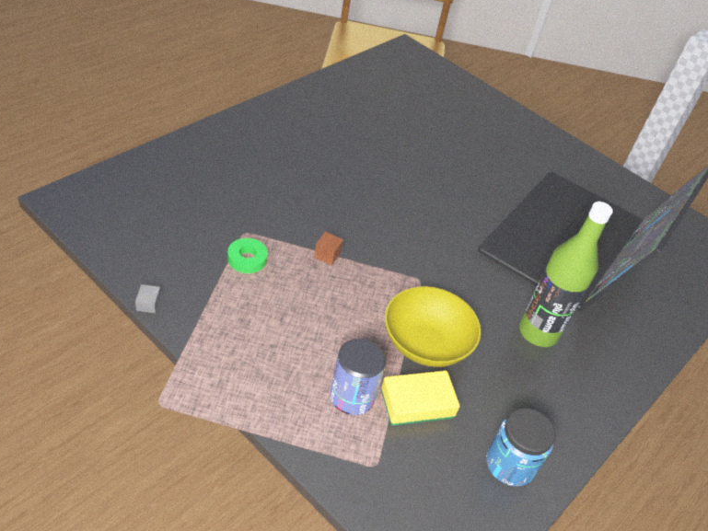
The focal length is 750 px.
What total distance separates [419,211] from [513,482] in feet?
2.02

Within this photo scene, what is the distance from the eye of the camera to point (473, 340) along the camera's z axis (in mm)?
1274

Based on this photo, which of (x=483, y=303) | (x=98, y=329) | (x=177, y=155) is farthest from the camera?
(x=98, y=329)

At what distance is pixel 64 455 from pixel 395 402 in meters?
1.25

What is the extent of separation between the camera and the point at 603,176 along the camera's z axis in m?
1.72

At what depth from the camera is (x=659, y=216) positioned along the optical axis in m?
1.46

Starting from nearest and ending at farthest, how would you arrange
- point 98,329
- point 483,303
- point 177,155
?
point 483,303 < point 177,155 < point 98,329

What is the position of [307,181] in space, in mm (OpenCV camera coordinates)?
(-96, -175, 1555)

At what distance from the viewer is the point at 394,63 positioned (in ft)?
6.31

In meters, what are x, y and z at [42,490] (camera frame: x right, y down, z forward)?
(-0.817, 0.592, 1.955)

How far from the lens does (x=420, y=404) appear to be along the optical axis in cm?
117.0

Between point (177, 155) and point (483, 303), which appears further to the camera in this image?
point (177, 155)

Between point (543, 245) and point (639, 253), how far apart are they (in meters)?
0.22

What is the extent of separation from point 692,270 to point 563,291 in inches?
18.45

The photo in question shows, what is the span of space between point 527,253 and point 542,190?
0.709 ft

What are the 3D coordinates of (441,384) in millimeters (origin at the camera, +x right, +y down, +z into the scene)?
(141, 192, 1203)

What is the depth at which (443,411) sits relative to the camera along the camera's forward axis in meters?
1.18

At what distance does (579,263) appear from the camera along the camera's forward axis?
1.19 meters

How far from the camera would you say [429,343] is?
1.30m

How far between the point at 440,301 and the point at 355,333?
16.5 cm

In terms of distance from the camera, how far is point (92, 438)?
2.08m

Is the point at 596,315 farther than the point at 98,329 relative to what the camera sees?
No
